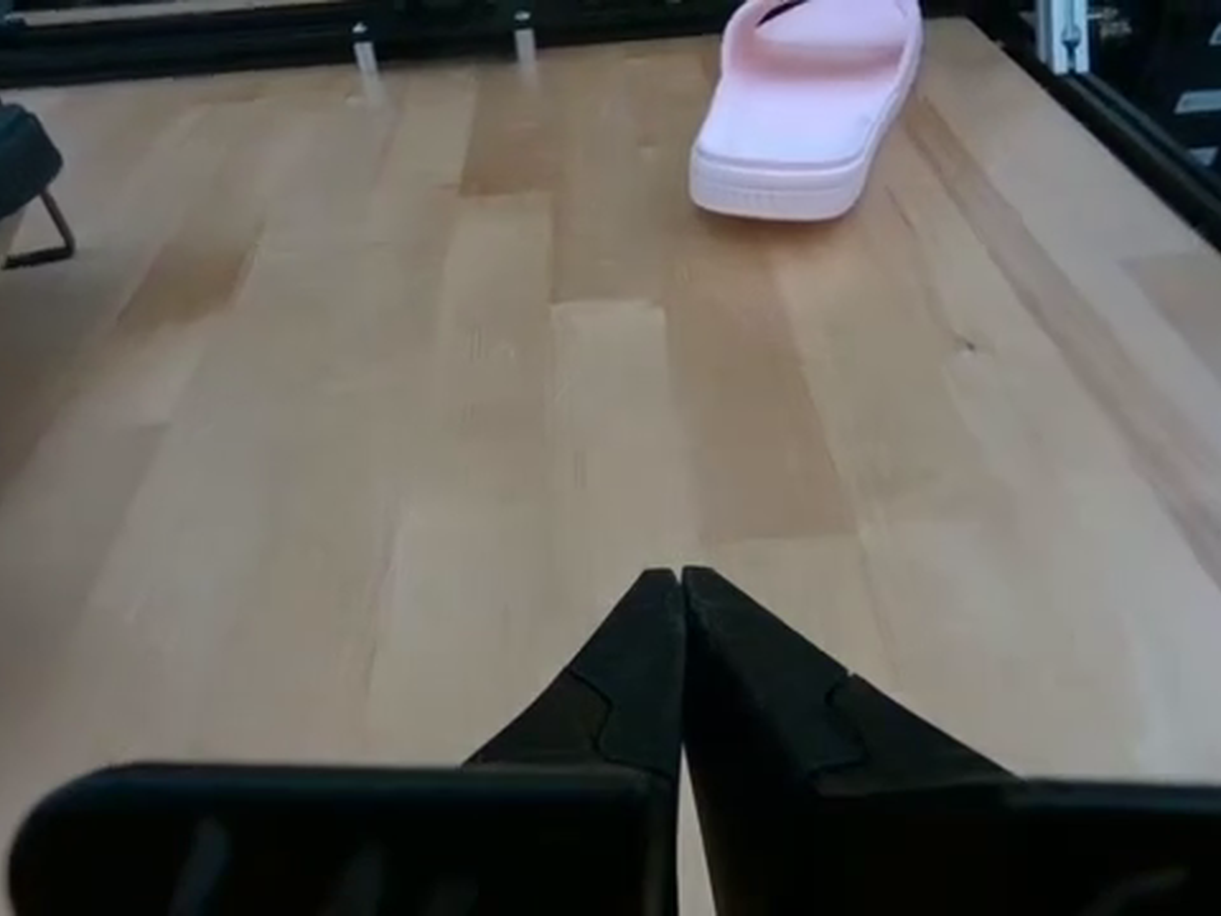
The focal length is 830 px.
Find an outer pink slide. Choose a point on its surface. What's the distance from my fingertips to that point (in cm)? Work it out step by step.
Where the fingertips would meet: pixel (663, 612), depth ≈ 11.0 cm
Outer pink slide: pixel (820, 54), depth ≈ 42.9 cm
Ahead = object depth - fingertip depth = 42.9 - 11.0 = 31.9 cm
Right of the fingertips ≈ 11.2 cm
Down from the fingertips ≈ -23.6 cm
Total distance = √(ahead² + right² + down²) = √(31.9² + 11.2² + (-23.6)²) = 41.2 cm
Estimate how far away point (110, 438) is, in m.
0.30
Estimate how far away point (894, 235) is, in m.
0.36
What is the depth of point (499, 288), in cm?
35.4
